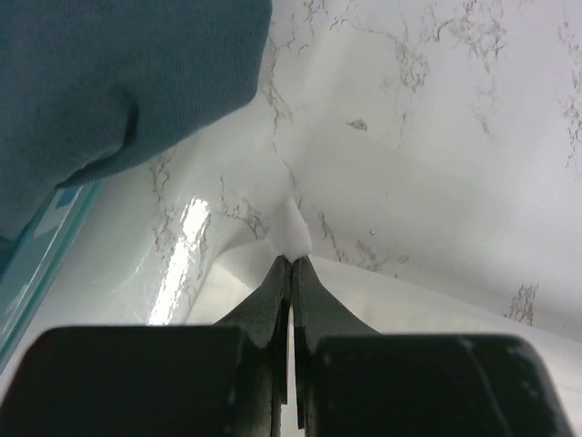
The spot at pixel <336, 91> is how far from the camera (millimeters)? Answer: Around 197 mm.
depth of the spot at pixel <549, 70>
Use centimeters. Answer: About 20.7 cm.
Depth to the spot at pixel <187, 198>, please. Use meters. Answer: 0.197 m.
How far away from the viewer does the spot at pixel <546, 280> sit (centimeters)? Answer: Its depth is about 22.4 cm.
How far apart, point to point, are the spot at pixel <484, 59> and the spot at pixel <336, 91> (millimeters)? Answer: ~88 mm
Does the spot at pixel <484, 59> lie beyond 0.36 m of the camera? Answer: No.
